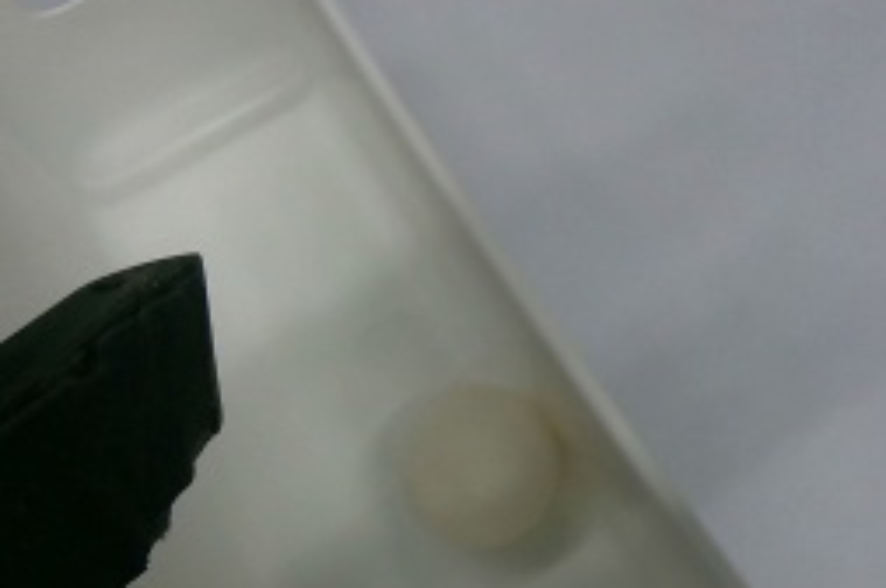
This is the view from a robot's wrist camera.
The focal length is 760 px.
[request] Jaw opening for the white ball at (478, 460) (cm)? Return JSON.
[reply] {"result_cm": 4.4}
